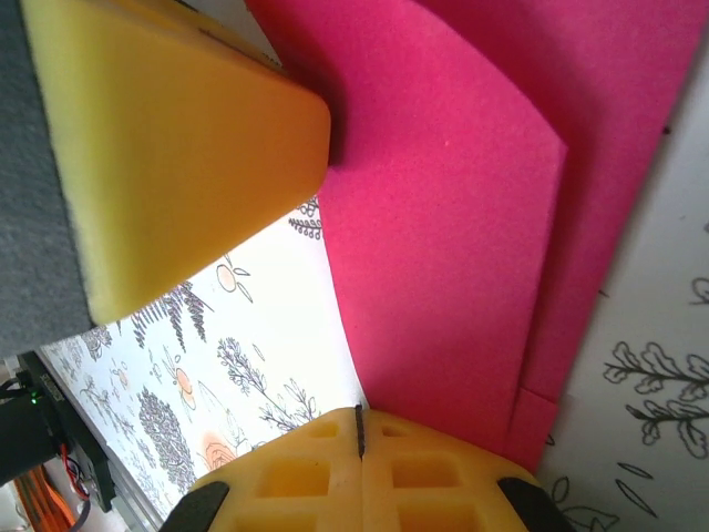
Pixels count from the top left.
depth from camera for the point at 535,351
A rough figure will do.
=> Depth: 6 cm.
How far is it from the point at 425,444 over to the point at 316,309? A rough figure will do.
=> Estimated: 4 cm.
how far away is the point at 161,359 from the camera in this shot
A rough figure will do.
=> I'd say 17 cm.
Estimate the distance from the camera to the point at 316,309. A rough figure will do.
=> 9 cm, roughly.
